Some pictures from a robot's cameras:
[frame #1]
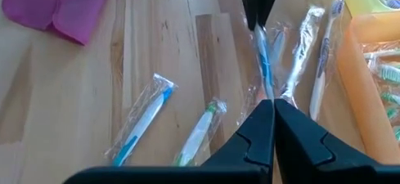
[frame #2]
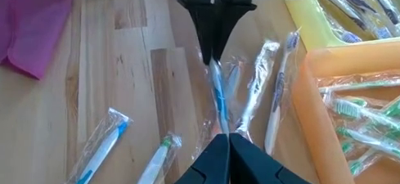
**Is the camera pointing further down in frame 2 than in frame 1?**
No.

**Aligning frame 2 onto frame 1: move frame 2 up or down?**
Up.

